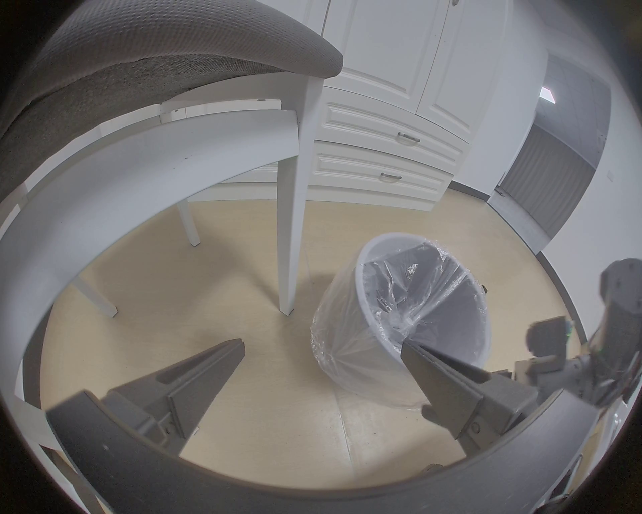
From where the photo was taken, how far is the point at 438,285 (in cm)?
25.7

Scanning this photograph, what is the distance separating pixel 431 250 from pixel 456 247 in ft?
2.26

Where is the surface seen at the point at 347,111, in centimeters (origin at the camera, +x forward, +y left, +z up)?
(46.5, -9.0, 48.5)

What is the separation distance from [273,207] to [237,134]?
0.62 meters

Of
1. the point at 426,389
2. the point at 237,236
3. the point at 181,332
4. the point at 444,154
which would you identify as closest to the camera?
the point at 426,389

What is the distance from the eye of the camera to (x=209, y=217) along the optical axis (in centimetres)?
57.5

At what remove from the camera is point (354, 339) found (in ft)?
0.58

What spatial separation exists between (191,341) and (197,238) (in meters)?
0.31

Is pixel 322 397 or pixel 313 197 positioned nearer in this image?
pixel 322 397

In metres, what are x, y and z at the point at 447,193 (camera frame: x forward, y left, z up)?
(1.291, -1.146, 0.576)

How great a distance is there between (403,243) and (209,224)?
2.018 ft

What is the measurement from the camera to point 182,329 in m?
0.32

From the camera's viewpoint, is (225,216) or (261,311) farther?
(225,216)

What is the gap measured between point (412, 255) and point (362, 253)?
0.366 ft

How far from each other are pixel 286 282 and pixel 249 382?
0.737ft

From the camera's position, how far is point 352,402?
289mm

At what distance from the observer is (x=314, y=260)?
52.7 cm

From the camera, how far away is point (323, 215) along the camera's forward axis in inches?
27.15

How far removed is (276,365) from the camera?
31.8 centimetres

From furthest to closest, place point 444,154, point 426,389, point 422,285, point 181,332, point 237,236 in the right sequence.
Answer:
point 444,154 > point 237,236 > point 181,332 > point 422,285 > point 426,389

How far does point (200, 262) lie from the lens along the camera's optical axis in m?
0.45

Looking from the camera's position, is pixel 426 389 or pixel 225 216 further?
pixel 225 216

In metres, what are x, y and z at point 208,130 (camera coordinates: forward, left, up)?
(0.067, 0.058, 0.066)
